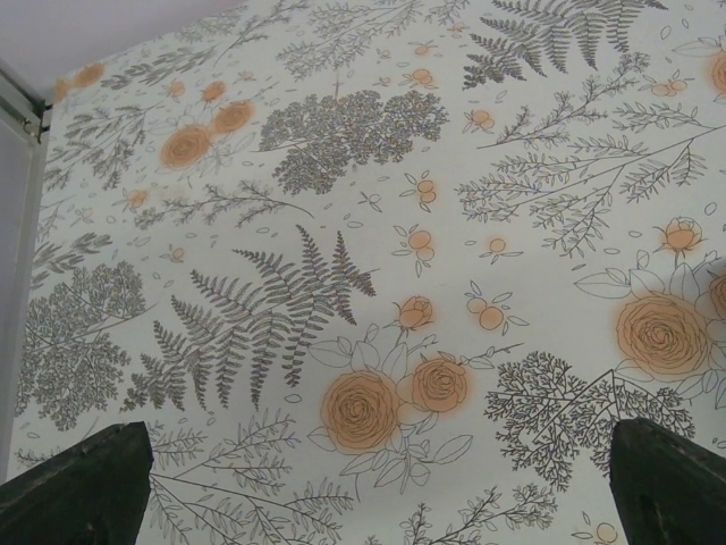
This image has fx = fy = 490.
**How far does the hand have to reach forward to get level with the floral cloth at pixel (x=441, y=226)? No need to be exact.**
8 in

